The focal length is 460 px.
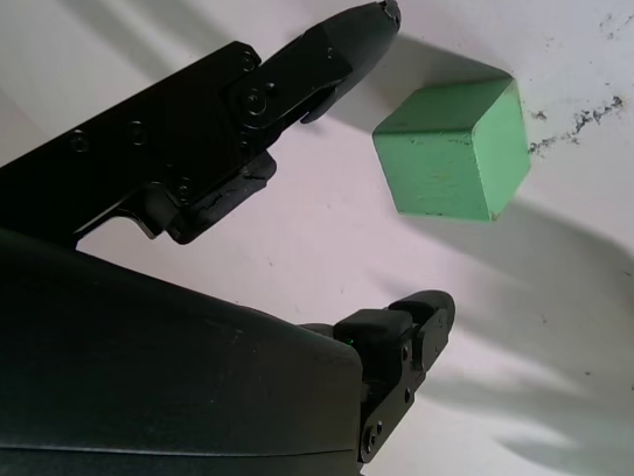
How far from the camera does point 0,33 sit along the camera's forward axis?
0.516 m

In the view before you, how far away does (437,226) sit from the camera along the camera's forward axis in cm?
28.7

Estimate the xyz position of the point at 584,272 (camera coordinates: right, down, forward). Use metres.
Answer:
(0.142, 0.018, 0.240)

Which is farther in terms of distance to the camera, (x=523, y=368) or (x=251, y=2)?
(x=523, y=368)

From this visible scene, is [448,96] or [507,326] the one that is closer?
[448,96]

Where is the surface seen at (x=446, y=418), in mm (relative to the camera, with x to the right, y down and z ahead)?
(127, 176, 445)

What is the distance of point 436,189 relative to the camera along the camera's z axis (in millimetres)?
201

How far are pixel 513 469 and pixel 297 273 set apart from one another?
10.86 inches

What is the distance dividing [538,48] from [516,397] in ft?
0.879

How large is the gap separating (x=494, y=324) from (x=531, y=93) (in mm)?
171

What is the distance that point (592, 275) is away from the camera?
238 millimetres

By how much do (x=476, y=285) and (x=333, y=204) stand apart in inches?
4.53

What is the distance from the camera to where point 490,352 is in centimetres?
33.5

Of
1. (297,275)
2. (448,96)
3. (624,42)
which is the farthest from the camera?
(297,275)

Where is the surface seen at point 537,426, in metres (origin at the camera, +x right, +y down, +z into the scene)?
(0.174, 0.149, 0.358)

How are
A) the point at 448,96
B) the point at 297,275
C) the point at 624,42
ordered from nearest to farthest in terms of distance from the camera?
1. the point at 624,42
2. the point at 448,96
3. the point at 297,275

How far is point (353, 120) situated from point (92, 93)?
0.325m

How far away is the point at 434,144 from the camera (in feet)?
0.612

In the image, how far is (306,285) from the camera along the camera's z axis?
0.447 metres

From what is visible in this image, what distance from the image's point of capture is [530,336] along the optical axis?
297 millimetres

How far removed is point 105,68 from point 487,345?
1.321ft

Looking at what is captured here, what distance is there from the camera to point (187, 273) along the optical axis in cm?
64.4

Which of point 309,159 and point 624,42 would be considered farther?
point 309,159
